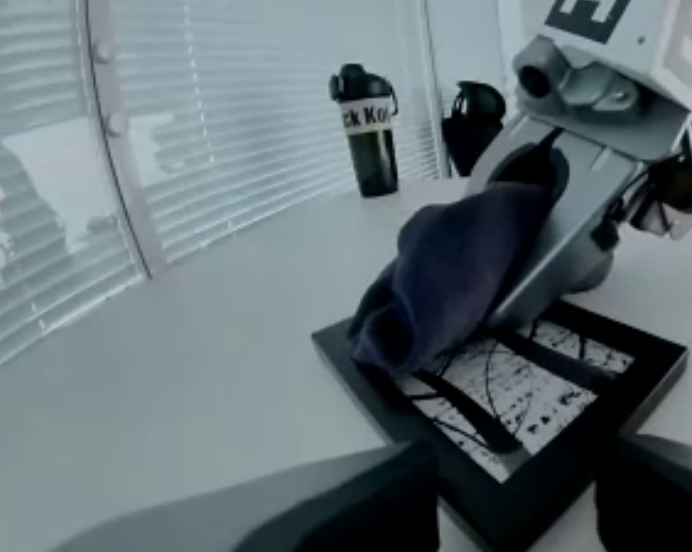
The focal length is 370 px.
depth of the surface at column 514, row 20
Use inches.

80 in

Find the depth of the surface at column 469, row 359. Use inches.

6 in

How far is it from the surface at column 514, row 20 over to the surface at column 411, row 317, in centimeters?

279 cm

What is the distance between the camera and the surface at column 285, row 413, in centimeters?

18 cm

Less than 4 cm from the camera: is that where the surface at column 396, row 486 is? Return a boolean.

false

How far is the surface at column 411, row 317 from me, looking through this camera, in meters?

0.14 m

